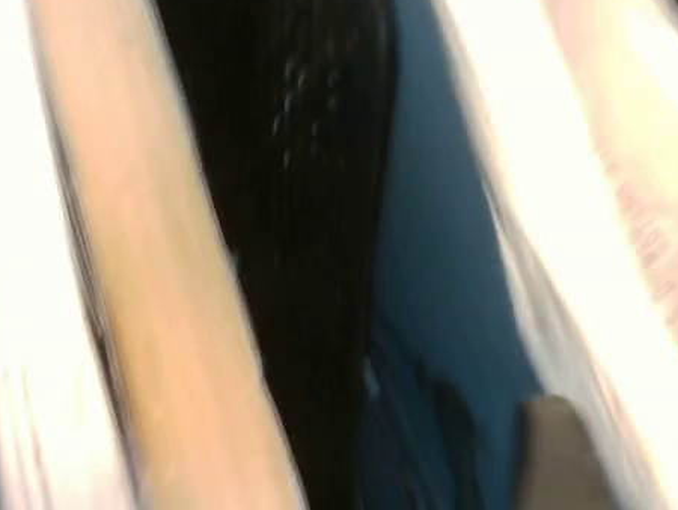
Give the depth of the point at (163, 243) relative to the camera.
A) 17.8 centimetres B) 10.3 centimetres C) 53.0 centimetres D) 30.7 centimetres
A
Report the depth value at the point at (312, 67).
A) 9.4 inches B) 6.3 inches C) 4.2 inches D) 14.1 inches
A
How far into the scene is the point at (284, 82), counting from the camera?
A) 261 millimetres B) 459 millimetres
A
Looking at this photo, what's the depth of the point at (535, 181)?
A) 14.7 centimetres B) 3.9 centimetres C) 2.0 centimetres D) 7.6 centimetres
A
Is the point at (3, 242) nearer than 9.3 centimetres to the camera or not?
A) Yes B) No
B
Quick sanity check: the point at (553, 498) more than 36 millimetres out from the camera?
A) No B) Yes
B
